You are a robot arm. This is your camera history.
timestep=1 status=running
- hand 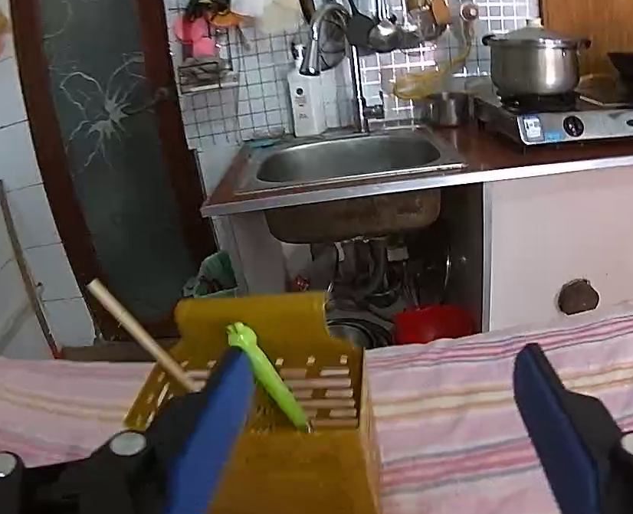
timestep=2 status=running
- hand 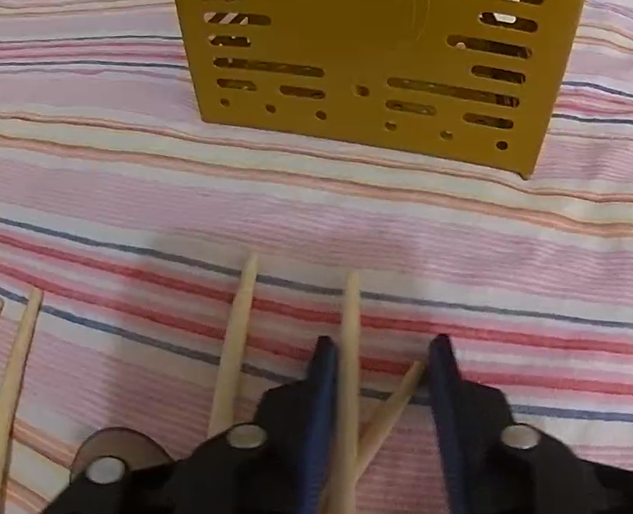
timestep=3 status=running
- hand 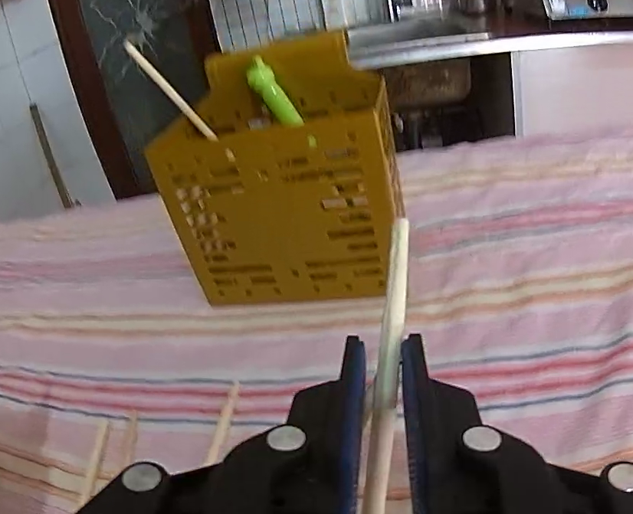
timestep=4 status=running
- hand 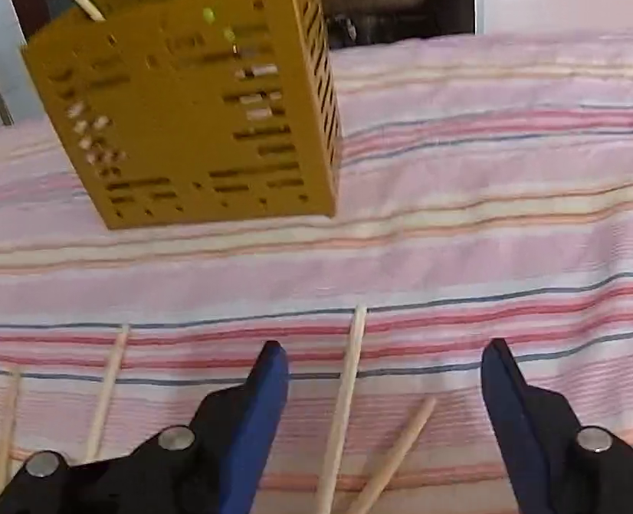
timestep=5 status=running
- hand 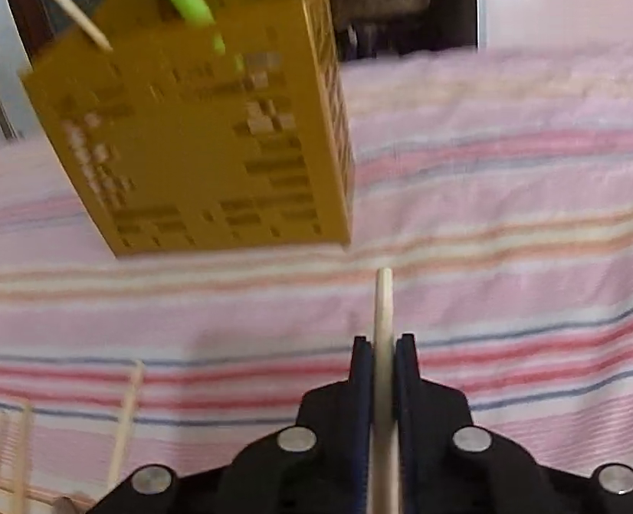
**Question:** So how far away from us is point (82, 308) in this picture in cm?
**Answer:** 24.9

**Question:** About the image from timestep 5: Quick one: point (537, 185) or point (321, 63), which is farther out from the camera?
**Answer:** point (537, 185)

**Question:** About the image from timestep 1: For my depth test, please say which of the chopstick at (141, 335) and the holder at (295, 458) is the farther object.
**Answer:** chopstick

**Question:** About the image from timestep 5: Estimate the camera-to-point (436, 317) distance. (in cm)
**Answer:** 20.1

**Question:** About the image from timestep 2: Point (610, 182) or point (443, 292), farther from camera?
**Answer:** point (610, 182)

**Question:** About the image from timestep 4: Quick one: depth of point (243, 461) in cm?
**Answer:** 8.5

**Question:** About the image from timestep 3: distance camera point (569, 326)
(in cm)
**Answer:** 24.5

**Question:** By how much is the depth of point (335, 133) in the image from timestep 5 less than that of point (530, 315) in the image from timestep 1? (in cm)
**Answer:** 96.5

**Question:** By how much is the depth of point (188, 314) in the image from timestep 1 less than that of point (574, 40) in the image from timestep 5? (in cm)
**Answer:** 59.8

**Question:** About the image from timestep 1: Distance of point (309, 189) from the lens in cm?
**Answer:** 98.2

